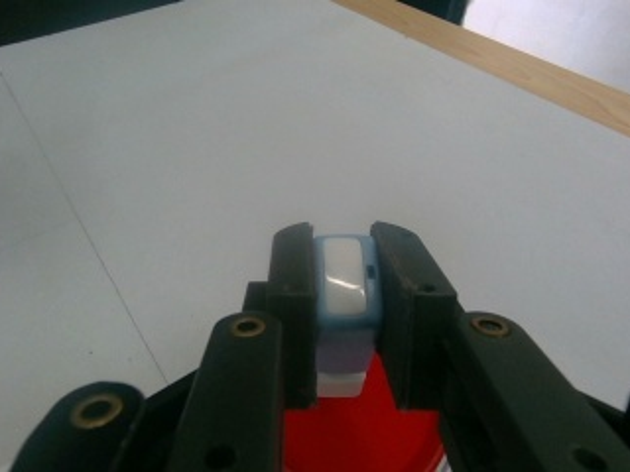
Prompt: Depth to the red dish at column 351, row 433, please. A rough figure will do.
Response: 14 cm from the camera.

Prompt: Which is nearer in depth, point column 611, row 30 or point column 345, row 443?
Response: Looks like point column 345, row 443.

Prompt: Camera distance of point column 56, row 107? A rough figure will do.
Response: About 29 cm.

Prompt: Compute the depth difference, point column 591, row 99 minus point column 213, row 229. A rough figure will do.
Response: Around 12 cm deeper.

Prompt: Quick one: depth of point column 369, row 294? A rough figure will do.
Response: I'd estimate 9 cm.

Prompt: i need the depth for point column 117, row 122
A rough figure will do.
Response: Close to 28 cm.

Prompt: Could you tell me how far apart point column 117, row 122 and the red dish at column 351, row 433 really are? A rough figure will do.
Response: It comes to 24 cm.

